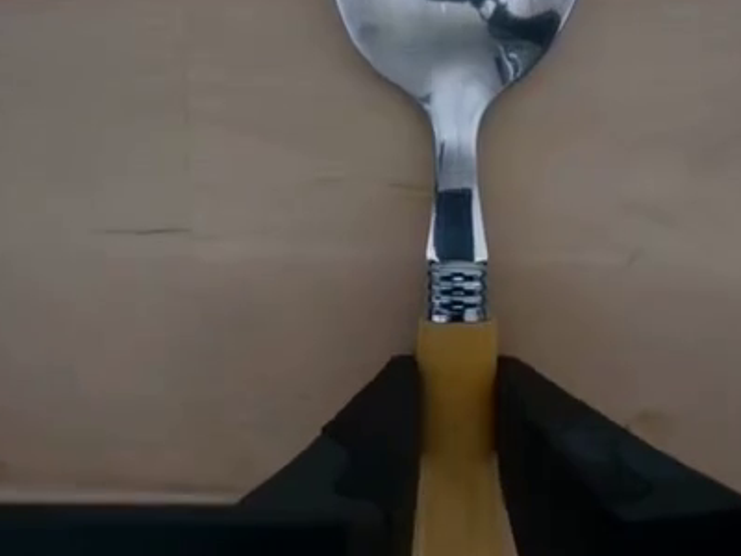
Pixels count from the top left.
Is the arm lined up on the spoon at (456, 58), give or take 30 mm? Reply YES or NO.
NO
